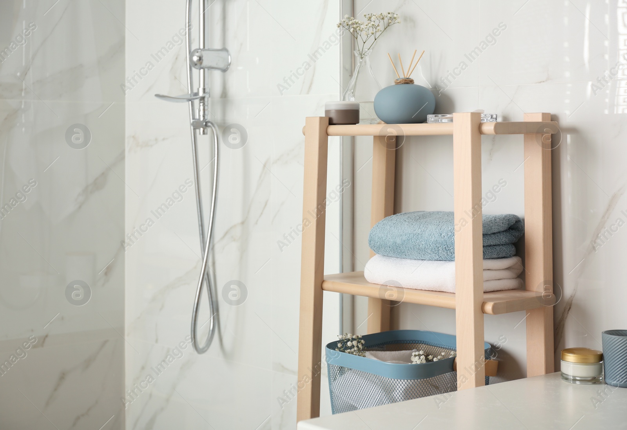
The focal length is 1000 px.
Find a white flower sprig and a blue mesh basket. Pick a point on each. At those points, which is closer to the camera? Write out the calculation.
White flower sprig: at (368, 27), depth ≈ 205.9 cm
Blue mesh basket: at (391, 376), depth ≈ 182.2 cm
Depths: 182.2 < 205.9
Closer to the camera: blue mesh basket
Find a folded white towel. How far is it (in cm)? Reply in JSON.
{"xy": [440, 273], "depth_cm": 180.4}
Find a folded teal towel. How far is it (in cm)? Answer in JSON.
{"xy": [441, 236], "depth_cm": 179.6}
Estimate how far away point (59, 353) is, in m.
2.434
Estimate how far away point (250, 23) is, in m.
2.267
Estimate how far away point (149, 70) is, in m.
2.517
